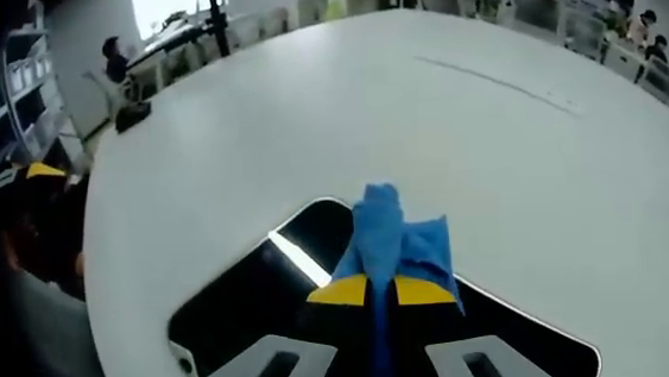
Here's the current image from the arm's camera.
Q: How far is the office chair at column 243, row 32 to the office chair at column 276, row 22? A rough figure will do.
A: Approximately 696 mm
